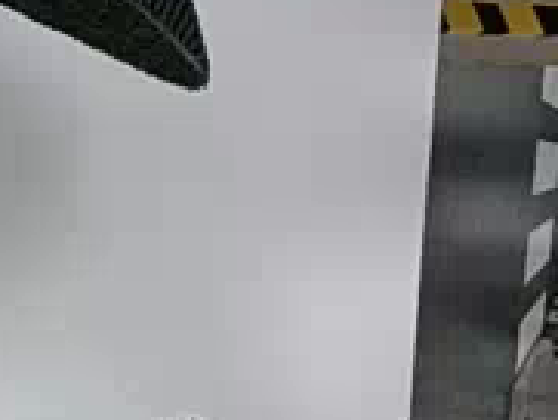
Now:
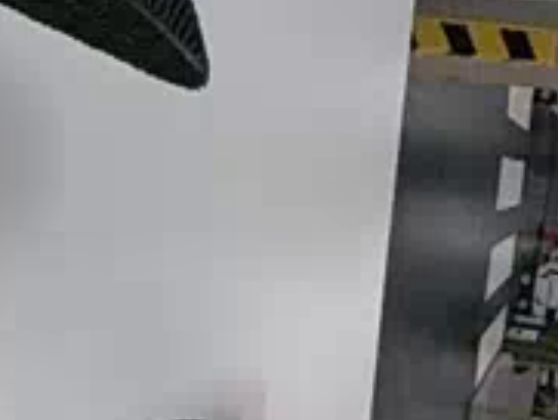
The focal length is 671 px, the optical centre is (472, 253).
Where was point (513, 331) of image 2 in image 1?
[552, 316]
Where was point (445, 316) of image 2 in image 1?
[483, 304]
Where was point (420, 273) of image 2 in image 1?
[457, 261]
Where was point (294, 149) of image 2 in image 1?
[323, 121]
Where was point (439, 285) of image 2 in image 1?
[477, 273]
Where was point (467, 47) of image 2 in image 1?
[499, 26]
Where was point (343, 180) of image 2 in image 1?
[376, 155]
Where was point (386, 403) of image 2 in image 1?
[428, 388]
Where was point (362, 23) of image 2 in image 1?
out of view
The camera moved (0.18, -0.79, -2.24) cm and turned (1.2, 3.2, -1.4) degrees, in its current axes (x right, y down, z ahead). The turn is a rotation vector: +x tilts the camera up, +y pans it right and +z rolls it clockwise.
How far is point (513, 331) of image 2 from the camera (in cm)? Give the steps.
Match in image 1: (552, 316)
Lens distortion: small
With the camera's turn undone = (552, 316) rotated by (-1.2, -3.2, 1.4) degrees = (513, 331)
Disparity in x = 513 - 513 = 0 px, too small to triangulate
Estimated depth ~ 942.8 cm
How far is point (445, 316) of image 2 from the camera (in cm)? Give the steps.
Match in image 1: (483, 304)
Lens distortion: small
With the camera's turn undone = (483, 304) rotated by (-1.2, -3.2, 1.4) degrees = (444, 318)
Disparity in y = 318 - 316 = 2 px, too small to triangulate
Estimated depth ~ 519.4 cm
